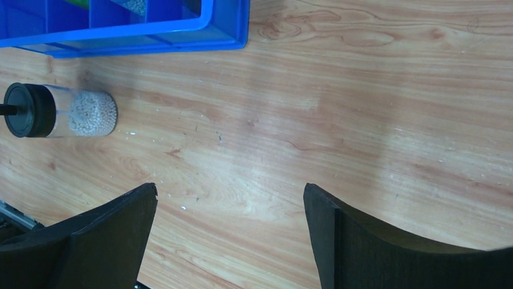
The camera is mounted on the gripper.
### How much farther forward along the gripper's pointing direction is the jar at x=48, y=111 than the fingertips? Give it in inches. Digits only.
6.0

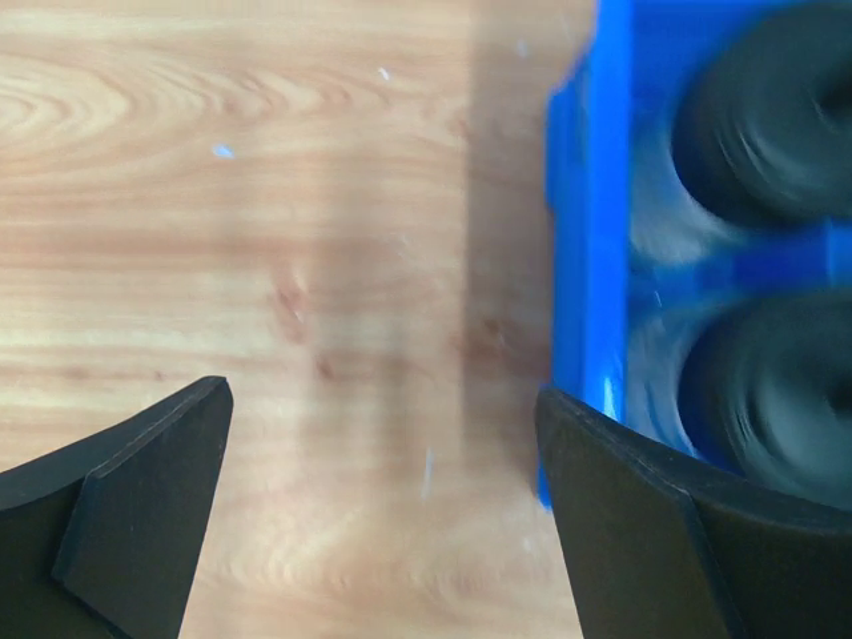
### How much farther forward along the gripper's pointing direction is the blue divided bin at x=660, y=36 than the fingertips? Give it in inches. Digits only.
5.6

